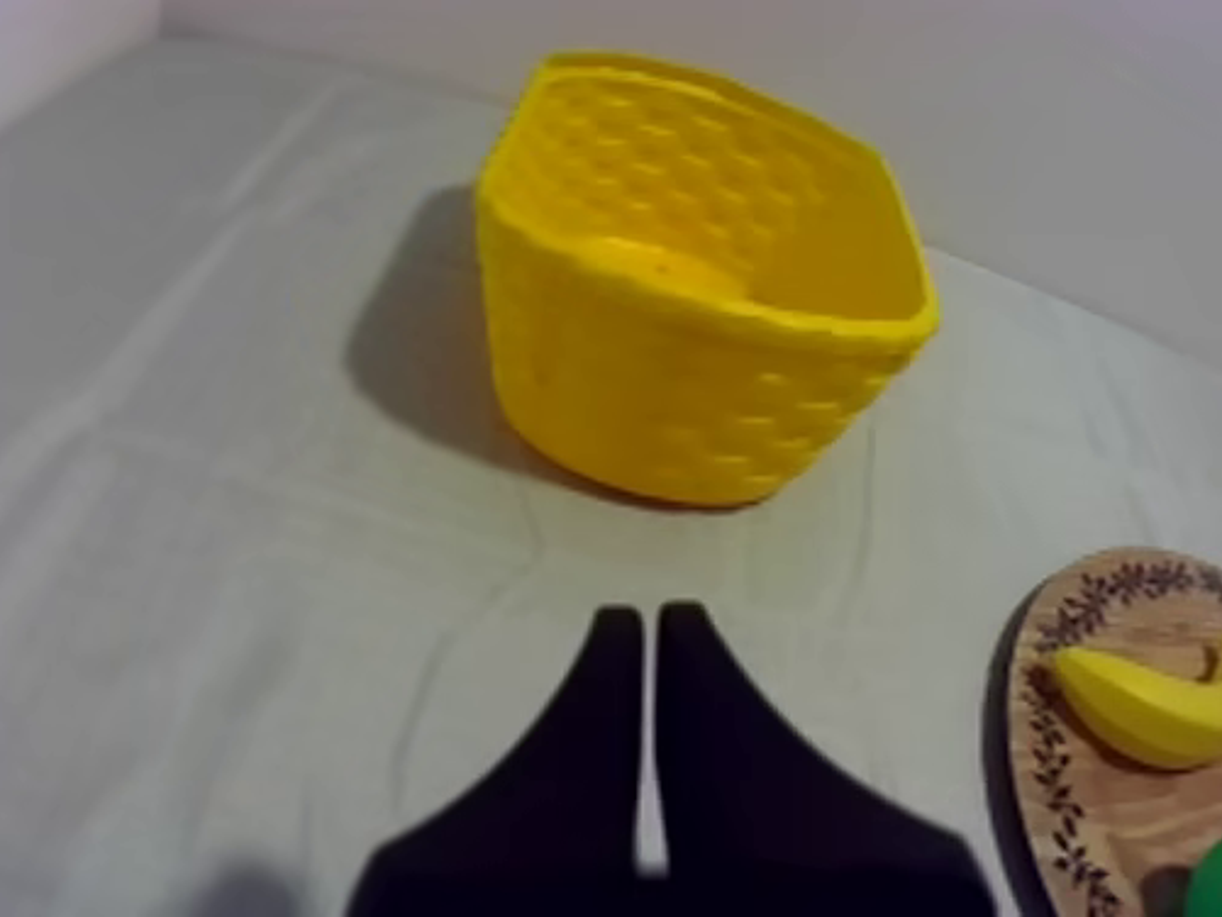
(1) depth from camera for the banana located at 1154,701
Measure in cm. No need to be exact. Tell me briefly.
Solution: The z-distance from the camera to the banana located at 1154,701 is 35 cm.
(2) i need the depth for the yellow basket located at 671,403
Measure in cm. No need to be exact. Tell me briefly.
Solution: The yellow basket located at 671,403 has a depth from the camera of 35 cm.
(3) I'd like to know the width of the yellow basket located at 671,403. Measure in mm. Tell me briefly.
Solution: Edge to edge, the yellow basket located at 671,403 spans 177 mm.
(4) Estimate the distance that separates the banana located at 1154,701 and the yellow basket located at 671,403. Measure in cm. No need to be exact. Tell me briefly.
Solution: From the banana located at 1154,701 to the yellow basket located at 671,403 it is 24 cm.
